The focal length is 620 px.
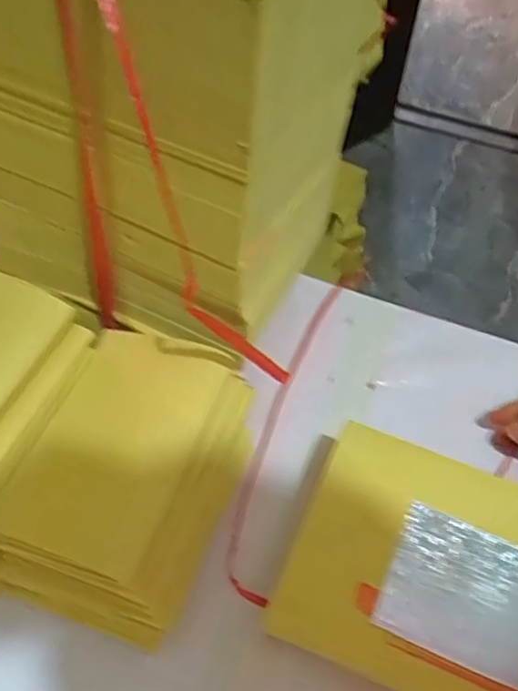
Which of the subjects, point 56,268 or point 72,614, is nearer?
point 72,614

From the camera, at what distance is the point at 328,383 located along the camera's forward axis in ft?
1.81

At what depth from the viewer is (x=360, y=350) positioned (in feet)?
1.85

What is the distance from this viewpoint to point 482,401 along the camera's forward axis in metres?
0.56

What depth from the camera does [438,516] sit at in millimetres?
423

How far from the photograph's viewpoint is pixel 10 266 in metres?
0.52

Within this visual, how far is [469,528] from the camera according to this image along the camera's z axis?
0.42 meters

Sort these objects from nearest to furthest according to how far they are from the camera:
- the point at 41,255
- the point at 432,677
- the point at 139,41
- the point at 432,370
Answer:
1. the point at 139,41
2. the point at 432,677
3. the point at 41,255
4. the point at 432,370

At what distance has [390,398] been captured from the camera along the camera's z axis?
1.812ft

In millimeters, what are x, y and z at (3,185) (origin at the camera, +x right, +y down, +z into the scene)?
(-191, -119, 466)

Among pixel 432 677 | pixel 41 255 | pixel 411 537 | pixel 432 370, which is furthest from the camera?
pixel 432 370

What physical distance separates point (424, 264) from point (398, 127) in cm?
85.3

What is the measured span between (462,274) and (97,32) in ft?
5.69

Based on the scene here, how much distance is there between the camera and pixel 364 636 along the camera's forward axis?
380mm

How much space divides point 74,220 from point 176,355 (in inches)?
5.07

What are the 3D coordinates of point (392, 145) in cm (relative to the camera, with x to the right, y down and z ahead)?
(52.5, -78.0, 246.5)

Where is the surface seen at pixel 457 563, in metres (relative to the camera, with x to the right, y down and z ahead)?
(0.133, 0.146, 0.408)

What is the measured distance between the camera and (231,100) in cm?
32.3

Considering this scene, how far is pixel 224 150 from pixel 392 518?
0.27 meters

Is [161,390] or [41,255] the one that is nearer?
[161,390]

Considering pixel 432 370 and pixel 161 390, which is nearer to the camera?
pixel 161 390

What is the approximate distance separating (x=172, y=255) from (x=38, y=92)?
0.13 metres

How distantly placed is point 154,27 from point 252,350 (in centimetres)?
18.7
